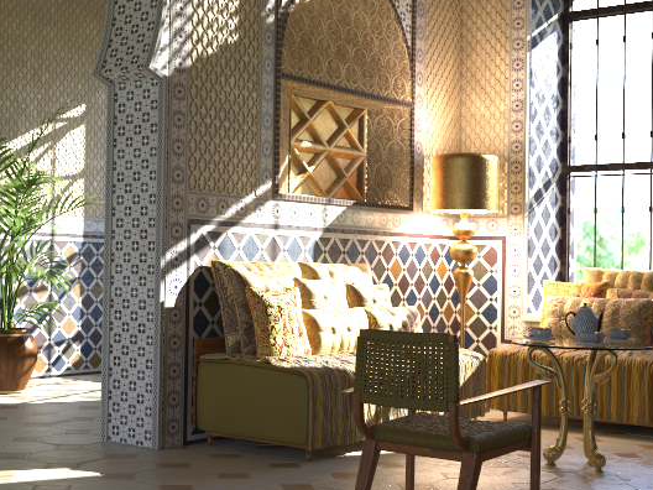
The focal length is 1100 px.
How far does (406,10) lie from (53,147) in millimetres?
5291

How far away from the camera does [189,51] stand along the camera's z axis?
935 cm

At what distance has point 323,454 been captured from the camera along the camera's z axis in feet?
29.6

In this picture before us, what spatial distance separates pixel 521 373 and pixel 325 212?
100 inches

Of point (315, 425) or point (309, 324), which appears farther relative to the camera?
point (309, 324)

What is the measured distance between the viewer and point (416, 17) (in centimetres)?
1229

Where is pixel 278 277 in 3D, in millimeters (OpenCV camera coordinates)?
(-424, 291, 9697)

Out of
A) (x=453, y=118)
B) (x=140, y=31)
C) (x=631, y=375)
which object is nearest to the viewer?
(x=140, y=31)

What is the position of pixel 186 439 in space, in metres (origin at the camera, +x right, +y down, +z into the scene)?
(-1.20, 1.67, 9.32)

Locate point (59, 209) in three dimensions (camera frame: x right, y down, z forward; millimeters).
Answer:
(-3245, -429, 13194)

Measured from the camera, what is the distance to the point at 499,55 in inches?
507

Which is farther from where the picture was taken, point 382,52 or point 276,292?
point 382,52

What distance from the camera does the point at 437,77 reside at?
12.7 meters

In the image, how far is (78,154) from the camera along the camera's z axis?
14909mm

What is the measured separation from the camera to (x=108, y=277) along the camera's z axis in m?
9.40

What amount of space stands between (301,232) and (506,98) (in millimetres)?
3547

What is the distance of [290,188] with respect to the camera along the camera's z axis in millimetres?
10878

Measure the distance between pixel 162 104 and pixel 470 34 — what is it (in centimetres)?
524

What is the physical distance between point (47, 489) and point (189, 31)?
4083mm

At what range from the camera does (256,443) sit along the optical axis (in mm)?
9497

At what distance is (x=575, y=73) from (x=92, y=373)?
7.57 m

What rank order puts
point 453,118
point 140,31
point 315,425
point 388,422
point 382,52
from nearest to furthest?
point 388,422 → point 315,425 → point 140,31 → point 382,52 → point 453,118

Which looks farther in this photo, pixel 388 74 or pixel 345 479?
pixel 388 74
